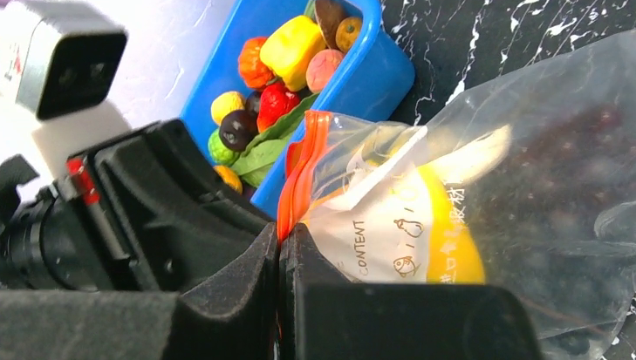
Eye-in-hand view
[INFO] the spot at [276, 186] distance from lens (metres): 0.412
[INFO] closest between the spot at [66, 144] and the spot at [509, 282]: spot at [66, 144]
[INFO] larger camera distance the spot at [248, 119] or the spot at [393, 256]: spot at [248, 119]
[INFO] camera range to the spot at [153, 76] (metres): 0.617
